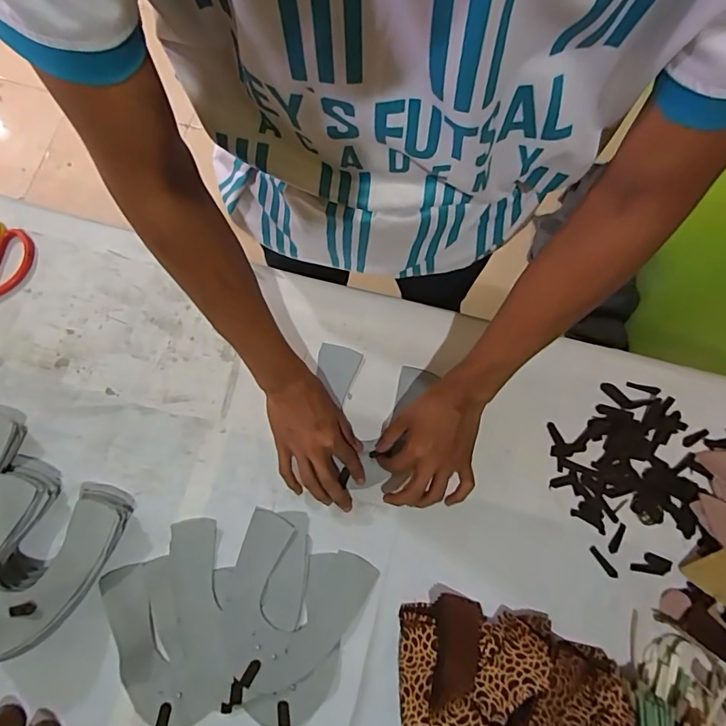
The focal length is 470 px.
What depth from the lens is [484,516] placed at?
1.840 ft

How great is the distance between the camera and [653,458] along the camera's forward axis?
1.946 feet

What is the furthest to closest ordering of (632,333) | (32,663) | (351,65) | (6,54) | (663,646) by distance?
1. (6,54)
2. (632,333)
3. (663,646)
4. (32,663)
5. (351,65)

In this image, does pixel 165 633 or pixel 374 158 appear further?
pixel 165 633

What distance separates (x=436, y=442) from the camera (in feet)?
1.643

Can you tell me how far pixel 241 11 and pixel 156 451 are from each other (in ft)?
1.598

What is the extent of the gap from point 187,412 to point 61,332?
0.643ft

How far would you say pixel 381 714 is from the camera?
0.526 meters

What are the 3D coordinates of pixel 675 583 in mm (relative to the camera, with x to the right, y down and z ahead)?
(358, 252, 573)

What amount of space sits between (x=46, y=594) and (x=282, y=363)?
13.31 inches

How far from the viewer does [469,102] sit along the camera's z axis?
241mm

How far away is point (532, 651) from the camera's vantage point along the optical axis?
52.7cm

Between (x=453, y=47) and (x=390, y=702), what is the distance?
602 mm

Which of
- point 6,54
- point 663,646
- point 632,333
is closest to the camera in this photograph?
point 663,646

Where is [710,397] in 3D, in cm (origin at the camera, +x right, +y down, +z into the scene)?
(43.4, 4.1, 61.4)

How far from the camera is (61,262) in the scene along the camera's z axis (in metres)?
0.602

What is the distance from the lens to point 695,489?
58.1 cm

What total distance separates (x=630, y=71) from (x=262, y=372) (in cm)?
37.4

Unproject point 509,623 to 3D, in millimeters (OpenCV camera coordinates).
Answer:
(160, 285, 542)

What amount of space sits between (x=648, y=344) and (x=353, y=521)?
853 mm

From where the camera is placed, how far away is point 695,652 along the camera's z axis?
0.547 meters

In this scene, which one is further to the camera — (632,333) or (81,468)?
(632,333)
